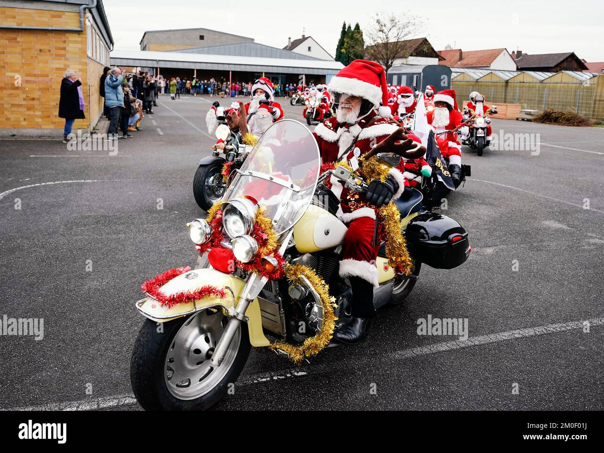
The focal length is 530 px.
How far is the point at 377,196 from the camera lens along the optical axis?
11.2 ft

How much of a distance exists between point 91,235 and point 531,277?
5124mm

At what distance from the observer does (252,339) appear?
127 inches

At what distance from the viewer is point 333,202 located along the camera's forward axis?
384 centimetres

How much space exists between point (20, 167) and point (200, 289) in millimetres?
9555

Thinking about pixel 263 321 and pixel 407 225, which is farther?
pixel 407 225

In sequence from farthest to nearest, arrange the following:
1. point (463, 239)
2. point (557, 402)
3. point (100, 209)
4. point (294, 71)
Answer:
point (294, 71) > point (100, 209) > point (463, 239) > point (557, 402)

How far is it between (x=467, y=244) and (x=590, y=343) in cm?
122

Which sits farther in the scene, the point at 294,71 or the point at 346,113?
the point at 294,71

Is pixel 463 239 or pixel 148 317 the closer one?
pixel 148 317

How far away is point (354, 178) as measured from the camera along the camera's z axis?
3318 millimetres

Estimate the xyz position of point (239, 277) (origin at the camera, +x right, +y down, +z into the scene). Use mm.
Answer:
(-373, 307, 3170)

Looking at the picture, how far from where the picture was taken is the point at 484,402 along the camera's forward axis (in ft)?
11.2

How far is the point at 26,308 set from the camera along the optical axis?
4.46m

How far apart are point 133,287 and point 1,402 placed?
1880mm

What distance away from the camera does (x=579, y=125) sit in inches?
1091

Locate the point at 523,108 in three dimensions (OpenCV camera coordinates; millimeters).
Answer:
(13899, -7397, 33357)

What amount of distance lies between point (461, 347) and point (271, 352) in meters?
1.49

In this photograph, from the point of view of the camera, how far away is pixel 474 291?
5279 millimetres

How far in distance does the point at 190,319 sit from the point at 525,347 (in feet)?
8.82

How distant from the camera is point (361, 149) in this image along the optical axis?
3.97 m

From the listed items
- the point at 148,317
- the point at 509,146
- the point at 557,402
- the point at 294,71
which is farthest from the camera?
the point at 294,71

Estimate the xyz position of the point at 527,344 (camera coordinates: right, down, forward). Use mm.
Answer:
(1784, 937, 4209)
